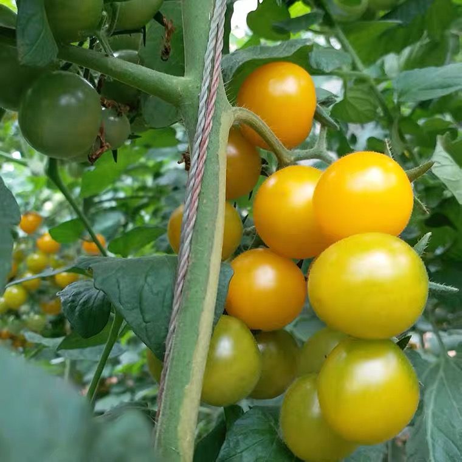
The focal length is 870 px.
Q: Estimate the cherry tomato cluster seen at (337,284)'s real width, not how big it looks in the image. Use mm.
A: I'd estimate 82 millimetres.
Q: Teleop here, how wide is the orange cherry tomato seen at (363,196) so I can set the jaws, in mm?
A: Roughly 28 millimetres.
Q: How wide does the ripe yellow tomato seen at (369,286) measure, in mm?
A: That'd be about 31 millimetres.
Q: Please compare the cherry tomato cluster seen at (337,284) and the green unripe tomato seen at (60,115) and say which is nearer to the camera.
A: the cherry tomato cluster
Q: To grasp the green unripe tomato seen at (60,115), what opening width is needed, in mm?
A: The green unripe tomato seen at (60,115): about 26 millimetres.
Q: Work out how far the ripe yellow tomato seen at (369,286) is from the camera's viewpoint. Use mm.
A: It's about 225 millimetres away.
